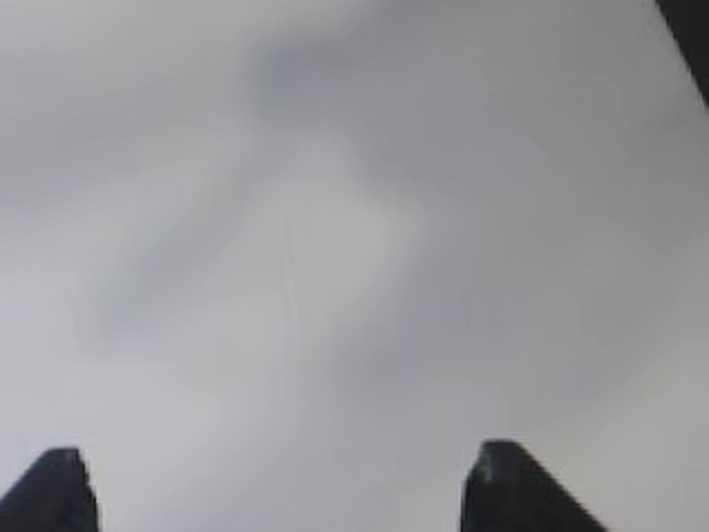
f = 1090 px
Is it more than 15 centimetres from the camera to pixel x=273, y=307?
Yes.
Work out how far pixel x=224, y=65 is from the camera's viewpoint. (Unit: cm) Reply in plain English.
30.9 centimetres, roughly.
does the camera sit more than 70 centimetres from pixel x=571, y=271
No.
From where this photo was taken, how far away is pixel x=30, y=253, in cm? Reply in plain English.
I'd say 30.2 centimetres.
